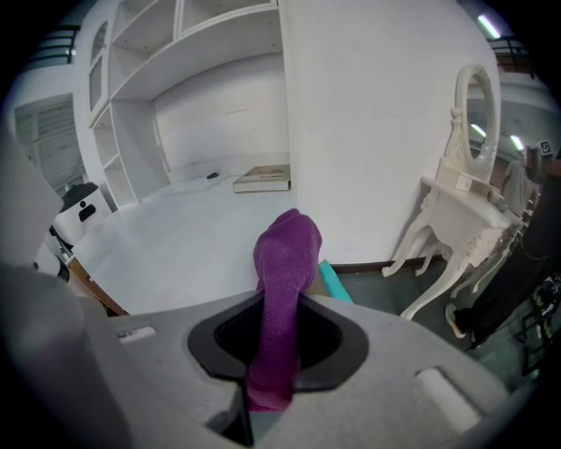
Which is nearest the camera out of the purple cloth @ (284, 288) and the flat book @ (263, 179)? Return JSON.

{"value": "purple cloth"}

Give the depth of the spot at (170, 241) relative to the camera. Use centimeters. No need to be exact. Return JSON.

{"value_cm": 20}

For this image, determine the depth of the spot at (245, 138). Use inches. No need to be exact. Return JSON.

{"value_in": 19}

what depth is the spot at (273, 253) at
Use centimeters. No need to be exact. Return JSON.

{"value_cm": 11}

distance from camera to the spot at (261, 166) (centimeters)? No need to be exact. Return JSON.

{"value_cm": 54}

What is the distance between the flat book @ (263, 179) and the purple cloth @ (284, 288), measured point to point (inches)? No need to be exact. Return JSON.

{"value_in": 12}

